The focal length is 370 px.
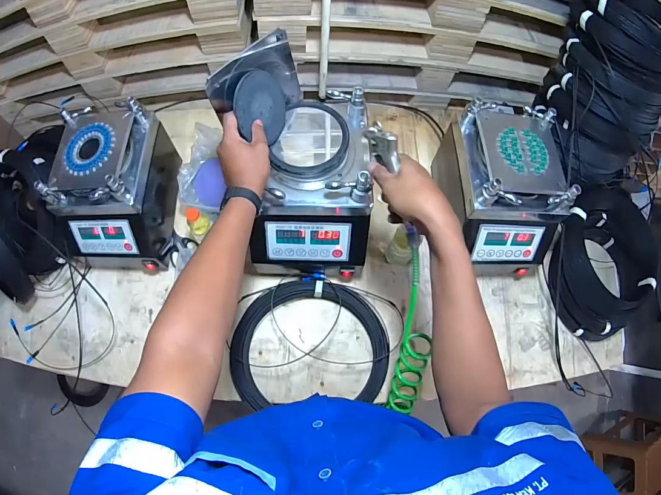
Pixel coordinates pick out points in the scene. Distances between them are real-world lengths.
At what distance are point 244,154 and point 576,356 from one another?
89.0 cm

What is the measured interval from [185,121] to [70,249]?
47.3 cm

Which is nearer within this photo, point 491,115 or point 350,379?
point 491,115

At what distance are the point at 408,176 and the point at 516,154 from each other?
29.6 cm

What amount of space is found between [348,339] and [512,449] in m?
0.533

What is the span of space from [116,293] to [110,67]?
0.696m

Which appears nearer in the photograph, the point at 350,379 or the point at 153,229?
the point at 350,379

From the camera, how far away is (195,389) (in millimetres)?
294

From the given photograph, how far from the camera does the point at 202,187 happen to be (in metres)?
0.800

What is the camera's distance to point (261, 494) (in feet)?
0.733

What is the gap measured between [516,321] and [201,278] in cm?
73.0

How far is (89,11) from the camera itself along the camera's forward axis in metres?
0.678

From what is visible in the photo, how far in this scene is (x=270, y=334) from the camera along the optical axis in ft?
2.529

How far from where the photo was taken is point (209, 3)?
736 mm

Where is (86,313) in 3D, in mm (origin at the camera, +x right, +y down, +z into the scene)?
(-599, 171, 773)

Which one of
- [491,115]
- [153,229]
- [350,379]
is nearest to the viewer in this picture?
[491,115]

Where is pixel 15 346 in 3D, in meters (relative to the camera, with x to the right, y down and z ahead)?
(-0.859, 0.290, 0.731)

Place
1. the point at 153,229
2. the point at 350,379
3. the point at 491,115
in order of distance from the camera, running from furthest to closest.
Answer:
the point at 153,229 > the point at 350,379 > the point at 491,115

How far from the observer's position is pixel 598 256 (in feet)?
2.811

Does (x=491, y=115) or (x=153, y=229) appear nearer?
(x=491, y=115)

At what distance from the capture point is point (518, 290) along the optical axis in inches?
32.08

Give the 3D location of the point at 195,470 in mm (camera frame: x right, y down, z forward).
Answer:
(-95, 165, 224)

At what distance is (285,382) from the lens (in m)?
0.743
